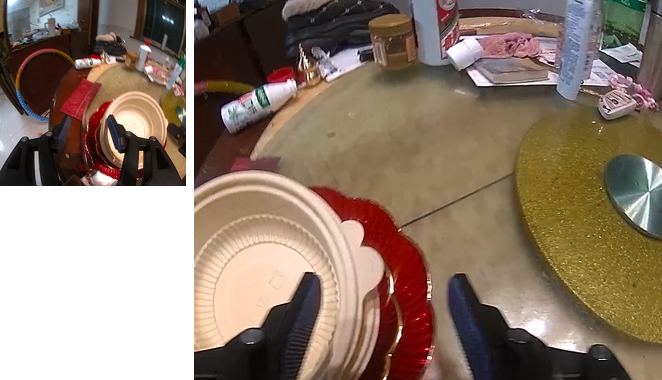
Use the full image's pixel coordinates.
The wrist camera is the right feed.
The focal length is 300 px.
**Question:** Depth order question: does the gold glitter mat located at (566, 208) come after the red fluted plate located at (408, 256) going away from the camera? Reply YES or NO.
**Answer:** YES

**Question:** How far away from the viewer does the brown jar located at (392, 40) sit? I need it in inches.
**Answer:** 16.5

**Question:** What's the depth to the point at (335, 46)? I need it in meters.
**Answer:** 0.563

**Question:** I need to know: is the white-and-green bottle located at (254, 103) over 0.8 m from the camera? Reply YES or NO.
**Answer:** NO

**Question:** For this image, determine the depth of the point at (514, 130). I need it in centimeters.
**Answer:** 38.1

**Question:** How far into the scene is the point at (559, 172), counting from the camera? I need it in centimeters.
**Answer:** 30.2

